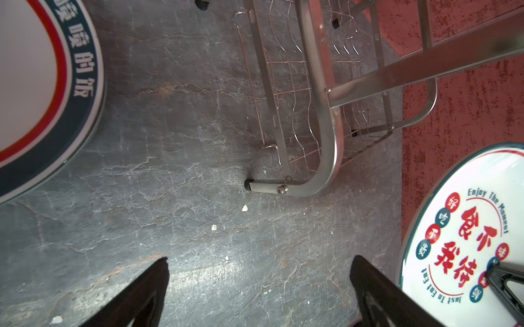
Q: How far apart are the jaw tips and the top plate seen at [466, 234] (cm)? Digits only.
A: 21.7
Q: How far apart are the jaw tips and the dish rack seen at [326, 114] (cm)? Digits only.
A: 10.0
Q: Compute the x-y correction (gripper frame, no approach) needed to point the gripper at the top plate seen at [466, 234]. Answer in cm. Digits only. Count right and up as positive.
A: 20.0, -5.1
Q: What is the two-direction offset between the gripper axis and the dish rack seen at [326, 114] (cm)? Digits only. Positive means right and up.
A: 4.6, 5.8
